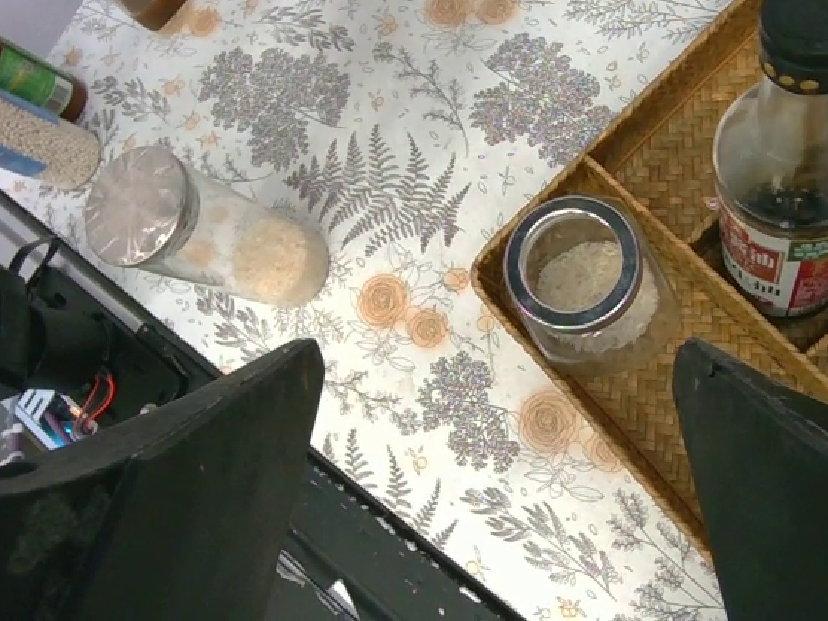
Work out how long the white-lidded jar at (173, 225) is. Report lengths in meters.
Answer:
About 0.160 metres.
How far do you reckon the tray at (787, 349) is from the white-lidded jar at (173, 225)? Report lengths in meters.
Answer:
Around 0.325 metres.
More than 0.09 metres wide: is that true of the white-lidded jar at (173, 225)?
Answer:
no
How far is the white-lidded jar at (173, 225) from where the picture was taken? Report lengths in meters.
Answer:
Roughly 0.339 metres.
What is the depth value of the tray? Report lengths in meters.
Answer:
Somewhere near 0.326 metres.
